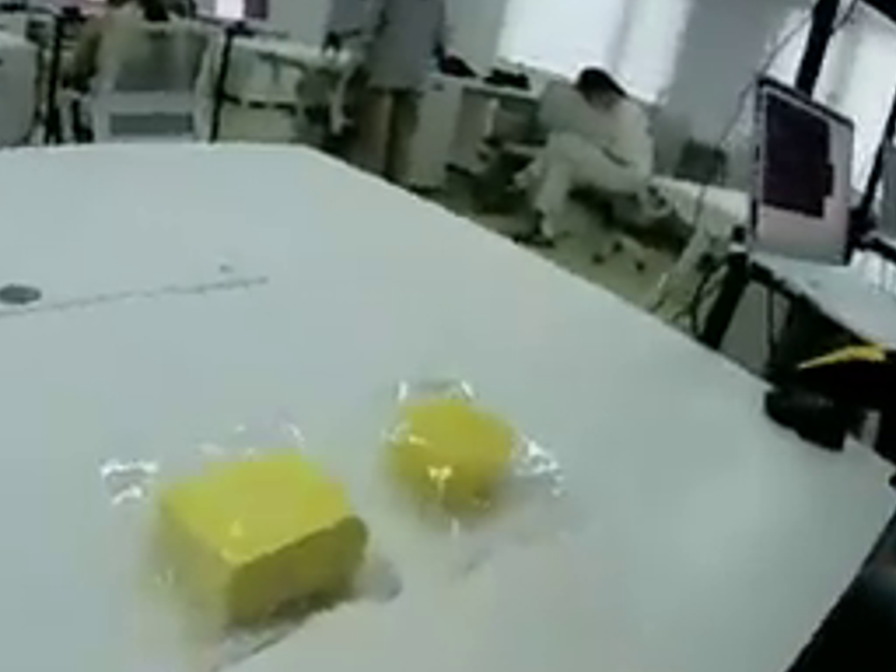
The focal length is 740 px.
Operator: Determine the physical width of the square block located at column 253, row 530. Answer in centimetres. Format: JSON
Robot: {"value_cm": 10}
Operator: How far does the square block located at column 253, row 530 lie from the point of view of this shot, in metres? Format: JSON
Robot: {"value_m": 0.35}
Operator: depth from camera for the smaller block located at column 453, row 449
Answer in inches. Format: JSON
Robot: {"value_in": 18}
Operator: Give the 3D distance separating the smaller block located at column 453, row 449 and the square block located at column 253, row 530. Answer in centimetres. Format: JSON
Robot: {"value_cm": 15}
